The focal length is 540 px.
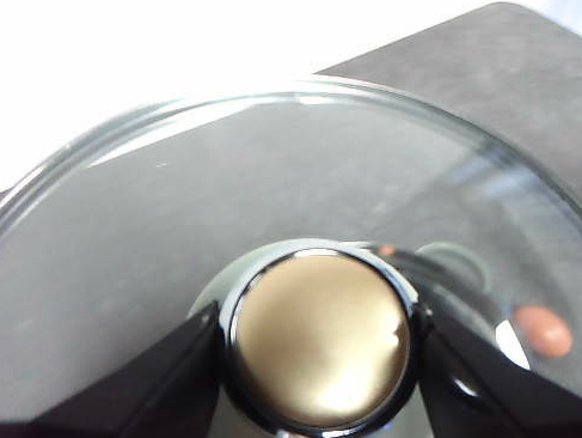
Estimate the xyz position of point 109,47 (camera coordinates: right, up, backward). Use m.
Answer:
(-0.215, 0.204, -0.654)

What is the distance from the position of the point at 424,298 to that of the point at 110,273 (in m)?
0.371

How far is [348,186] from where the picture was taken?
69.5 centimetres

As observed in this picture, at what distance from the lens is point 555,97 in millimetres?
830

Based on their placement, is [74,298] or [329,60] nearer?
[74,298]

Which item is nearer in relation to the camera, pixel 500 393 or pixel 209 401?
pixel 500 393

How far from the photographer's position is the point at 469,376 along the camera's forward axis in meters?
0.091

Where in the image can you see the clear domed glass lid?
(142, 231)

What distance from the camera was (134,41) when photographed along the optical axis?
0.667 meters

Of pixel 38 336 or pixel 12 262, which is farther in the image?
pixel 12 262

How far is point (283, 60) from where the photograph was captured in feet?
2.704

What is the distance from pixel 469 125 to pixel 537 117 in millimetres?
642

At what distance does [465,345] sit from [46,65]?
638 mm

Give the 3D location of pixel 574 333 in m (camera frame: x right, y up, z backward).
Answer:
(0.288, -0.116, -0.544)

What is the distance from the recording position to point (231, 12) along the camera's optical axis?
71.9 centimetres

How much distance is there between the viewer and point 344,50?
0.887m

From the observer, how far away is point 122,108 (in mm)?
715

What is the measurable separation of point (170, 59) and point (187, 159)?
131 millimetres
